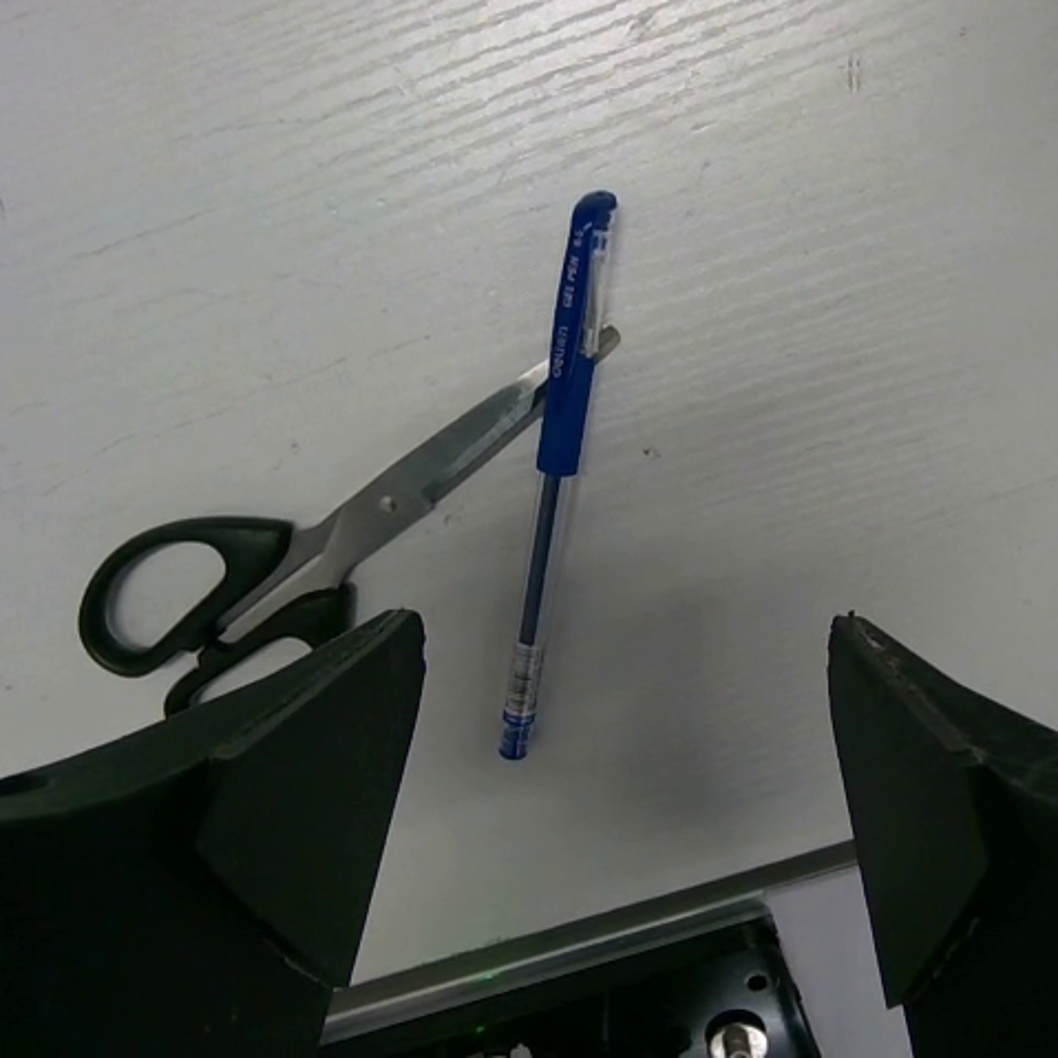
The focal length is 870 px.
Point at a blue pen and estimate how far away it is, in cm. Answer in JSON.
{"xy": [588, 246], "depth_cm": 19.7}
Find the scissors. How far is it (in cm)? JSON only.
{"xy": [283, 588], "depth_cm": 22.5}
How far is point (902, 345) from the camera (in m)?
0.21
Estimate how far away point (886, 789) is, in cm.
11.0
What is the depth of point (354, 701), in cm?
11.7
